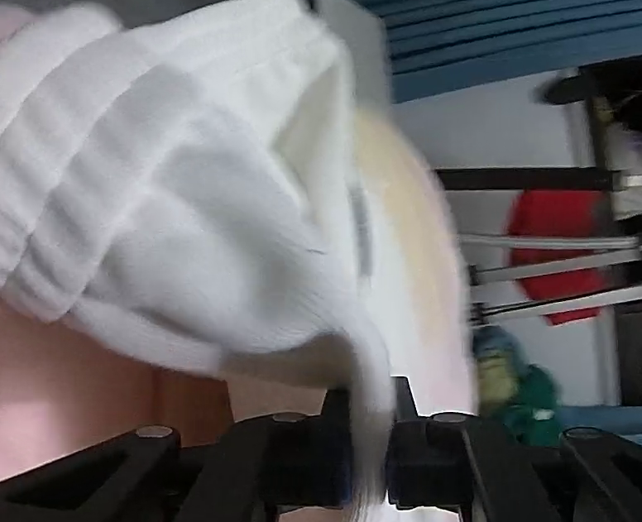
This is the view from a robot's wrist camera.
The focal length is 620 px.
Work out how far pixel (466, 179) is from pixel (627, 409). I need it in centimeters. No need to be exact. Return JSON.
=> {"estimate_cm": 110}
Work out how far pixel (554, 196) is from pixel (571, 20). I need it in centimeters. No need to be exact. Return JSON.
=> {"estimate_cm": 63}
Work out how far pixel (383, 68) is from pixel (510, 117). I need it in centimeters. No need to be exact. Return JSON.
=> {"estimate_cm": 55}
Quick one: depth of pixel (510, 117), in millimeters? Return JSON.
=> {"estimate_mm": 1832}
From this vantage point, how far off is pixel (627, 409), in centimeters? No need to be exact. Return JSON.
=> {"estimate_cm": 173}
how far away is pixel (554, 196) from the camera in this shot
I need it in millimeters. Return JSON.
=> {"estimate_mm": 1441}
